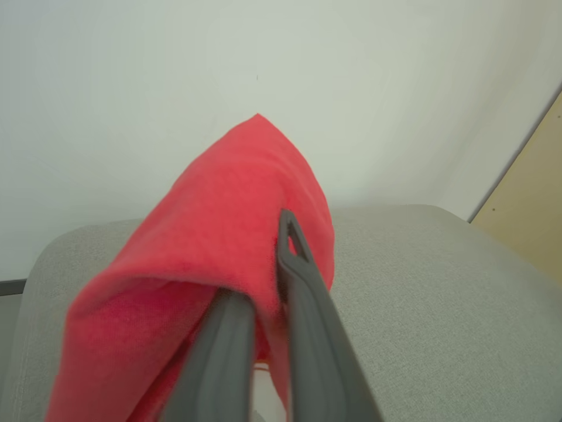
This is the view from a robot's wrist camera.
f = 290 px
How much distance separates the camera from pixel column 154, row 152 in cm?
62.7 cm.
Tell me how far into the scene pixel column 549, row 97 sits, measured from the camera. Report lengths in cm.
101.3 cm.
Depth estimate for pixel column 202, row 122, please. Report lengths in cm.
63.7 cm.
